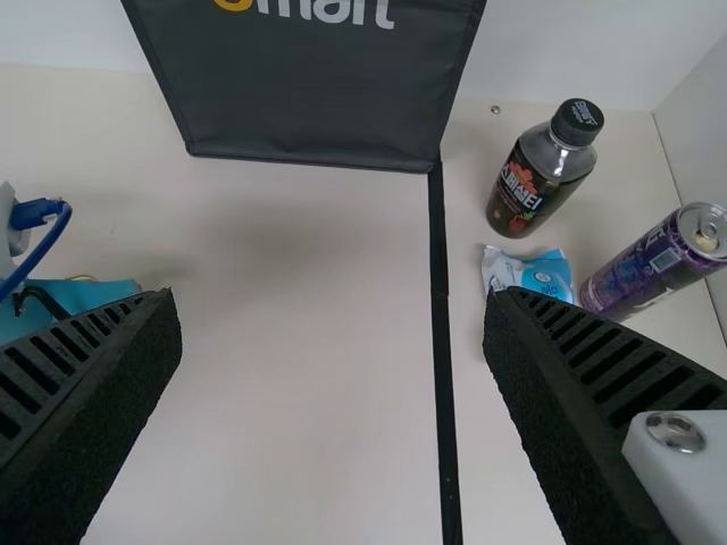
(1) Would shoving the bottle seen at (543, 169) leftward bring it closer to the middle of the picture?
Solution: yes
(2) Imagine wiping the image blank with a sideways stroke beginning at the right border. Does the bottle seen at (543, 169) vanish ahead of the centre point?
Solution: yes
